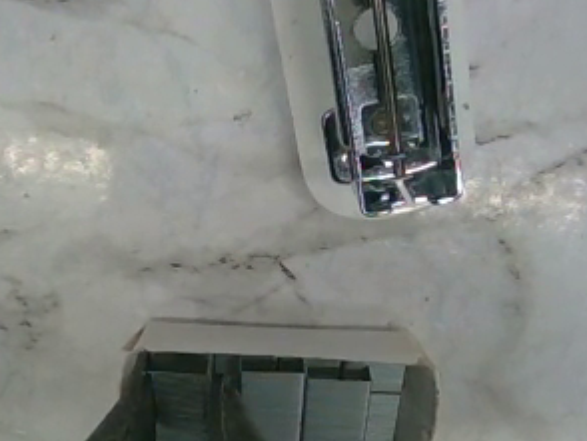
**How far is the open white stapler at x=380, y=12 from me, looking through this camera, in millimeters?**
I'd estimate 113 mm.

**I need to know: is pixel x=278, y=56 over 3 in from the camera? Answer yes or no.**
yes

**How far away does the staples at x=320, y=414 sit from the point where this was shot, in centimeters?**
15.1 cm, roughly.

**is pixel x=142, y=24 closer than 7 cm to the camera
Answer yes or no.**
no

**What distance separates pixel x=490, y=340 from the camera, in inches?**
The camera is 6.4 in from pixel x=490, y=340.

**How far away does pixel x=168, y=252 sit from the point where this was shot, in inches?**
Around 5.9 in.

